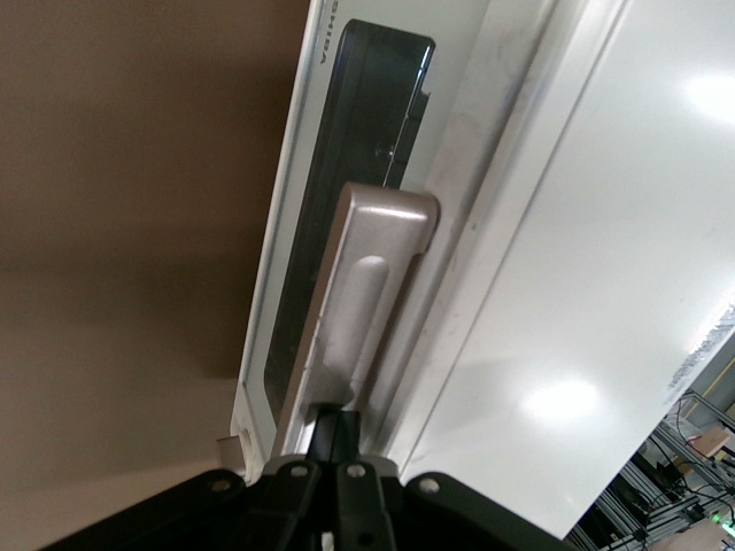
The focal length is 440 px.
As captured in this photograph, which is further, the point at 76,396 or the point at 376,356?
the point at 76,396

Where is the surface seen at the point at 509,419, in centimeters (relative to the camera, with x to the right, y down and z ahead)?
(5.4, 5.7, 17.5)

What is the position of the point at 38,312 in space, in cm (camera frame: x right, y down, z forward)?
(-21.1, 2.3, 27.7)

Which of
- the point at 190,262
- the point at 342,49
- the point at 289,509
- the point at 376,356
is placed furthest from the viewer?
the point at 190,262

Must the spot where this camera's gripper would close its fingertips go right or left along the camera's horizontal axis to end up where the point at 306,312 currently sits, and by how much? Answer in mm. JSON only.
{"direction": "left", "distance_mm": 26}

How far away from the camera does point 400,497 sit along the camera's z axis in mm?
103

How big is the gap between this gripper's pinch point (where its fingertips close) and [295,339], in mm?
104

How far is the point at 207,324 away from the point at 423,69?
0.856 ft

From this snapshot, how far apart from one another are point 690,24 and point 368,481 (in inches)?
5.22

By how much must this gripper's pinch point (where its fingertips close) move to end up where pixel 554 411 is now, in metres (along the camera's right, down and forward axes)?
(0.088, 0.005, 0.034)

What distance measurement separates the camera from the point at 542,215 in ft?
0.392

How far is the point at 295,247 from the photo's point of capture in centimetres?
25.3

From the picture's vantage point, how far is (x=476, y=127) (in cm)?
11.4

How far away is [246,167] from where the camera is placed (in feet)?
0.934

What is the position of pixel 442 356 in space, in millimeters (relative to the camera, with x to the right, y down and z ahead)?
(21, 24, 135)

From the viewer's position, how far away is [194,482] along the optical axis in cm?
10.0

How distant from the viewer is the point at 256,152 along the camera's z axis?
0.927ft

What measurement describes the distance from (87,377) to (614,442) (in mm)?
349

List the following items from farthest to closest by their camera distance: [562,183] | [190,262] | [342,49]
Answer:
[190,262]
[342,49]
[562,183]

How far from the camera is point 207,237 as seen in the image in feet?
0.980

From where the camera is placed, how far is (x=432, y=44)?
139 millimetres

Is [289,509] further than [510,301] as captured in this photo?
No

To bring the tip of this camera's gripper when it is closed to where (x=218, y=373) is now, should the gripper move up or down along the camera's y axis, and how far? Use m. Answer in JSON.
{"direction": "down", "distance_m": 0.028}

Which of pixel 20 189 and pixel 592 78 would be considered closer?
pixel 592 78

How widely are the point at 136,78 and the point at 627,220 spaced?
0.244 meters

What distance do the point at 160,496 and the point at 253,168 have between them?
226 millimetres

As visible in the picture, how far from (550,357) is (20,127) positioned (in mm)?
274
